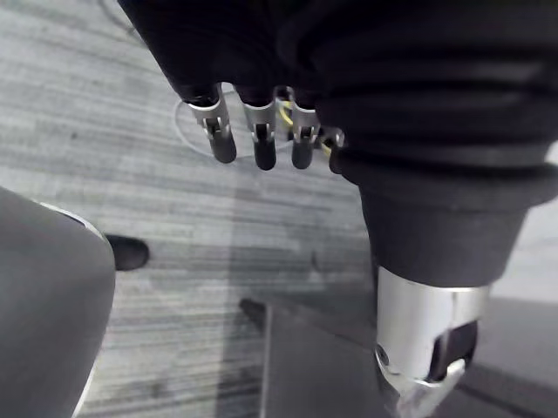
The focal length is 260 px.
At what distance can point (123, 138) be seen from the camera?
0.552 meters

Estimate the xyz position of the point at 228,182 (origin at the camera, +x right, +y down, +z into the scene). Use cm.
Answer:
(-14.0, -8.4, 63.6)

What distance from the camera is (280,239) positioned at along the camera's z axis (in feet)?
2.191

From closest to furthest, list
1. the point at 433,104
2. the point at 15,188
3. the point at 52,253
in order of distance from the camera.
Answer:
the point at 433,104 → the point at 52,253 → the point at 15,188

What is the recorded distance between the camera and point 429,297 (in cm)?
7.5

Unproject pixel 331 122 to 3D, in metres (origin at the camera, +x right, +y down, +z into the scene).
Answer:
(0.013, -0.027, 0.074)

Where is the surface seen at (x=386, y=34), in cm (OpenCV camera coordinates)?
(1.8, -3.4, 4.9)

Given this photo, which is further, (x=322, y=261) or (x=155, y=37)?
(x=322, y=261)

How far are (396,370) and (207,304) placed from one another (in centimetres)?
54.3

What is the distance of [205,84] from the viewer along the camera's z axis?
0.093 meters

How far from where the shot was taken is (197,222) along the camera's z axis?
59.1 cm

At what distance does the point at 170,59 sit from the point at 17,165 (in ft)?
1.933

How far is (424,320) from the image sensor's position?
0.260ft

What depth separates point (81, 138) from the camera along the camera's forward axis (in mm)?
518

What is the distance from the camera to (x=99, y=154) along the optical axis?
0.529 metres

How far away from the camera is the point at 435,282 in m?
0.072

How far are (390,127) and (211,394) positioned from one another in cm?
65.6

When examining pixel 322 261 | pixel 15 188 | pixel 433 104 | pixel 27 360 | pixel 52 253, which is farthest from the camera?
pixel 322 261

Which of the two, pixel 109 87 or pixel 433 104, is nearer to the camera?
pixel 433 104

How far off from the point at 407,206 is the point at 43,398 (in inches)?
7.89

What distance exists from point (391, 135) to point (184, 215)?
0.577 m

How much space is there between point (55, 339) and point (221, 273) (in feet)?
1.478

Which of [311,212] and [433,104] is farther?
[311,212]
